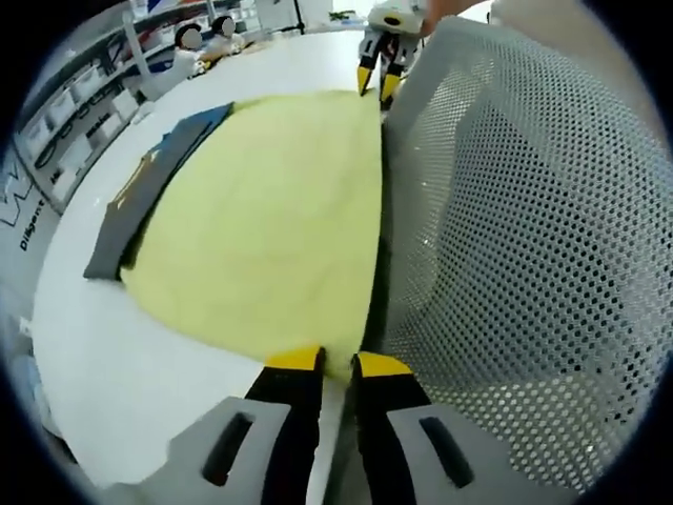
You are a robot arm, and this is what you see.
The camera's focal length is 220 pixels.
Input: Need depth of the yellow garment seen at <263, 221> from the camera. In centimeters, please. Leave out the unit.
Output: 17.3
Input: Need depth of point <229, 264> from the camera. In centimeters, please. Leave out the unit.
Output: 15.5
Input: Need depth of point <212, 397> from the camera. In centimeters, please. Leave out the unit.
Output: 10.7
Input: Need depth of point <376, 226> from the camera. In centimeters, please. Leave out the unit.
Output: 16.8
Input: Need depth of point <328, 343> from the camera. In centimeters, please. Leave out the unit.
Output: 12.7
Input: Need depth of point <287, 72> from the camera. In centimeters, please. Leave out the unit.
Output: 40.5
